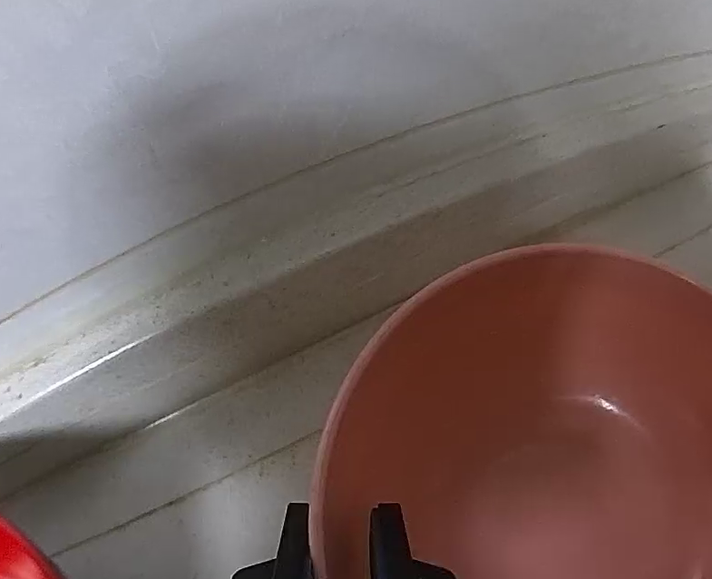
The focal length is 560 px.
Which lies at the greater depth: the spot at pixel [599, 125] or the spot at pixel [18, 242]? the spot at pixel [599, 125]
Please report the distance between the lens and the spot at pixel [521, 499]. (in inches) 5.4 in
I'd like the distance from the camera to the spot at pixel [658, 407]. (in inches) 5.4 in
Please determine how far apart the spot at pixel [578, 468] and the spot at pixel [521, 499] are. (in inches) 0.7 in
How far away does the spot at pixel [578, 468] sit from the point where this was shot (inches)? 5.5 in
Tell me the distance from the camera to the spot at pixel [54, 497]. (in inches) 6.5 in
